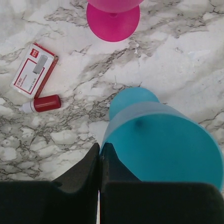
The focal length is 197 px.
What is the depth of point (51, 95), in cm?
27.7
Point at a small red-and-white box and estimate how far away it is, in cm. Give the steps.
Pixel: (35, 70)
Opposite edges: (22, 93), (45, 49)
Span in the image = sqrt((45 - 22)^2 + (93 - 49)^2) = 50 px
True span ≈ 6.9 cm
Depth = focal length * true span / span in the image = 197 * 6.9 / 50 = 27.2 cm
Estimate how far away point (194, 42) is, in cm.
27.9
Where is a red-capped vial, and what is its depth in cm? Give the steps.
Pixel: (42, 103)
Opposite edges: (21, 108), (60, 101)
Span in the image = sqrt((60 - 21)^2 + (108 - 101)^2) = 40 px
True span ≈ 5.6 cm
Depth = focal length * true span / span in the image = 197 * 5.6 / 40 = 27.6 cm
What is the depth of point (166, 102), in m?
0.292
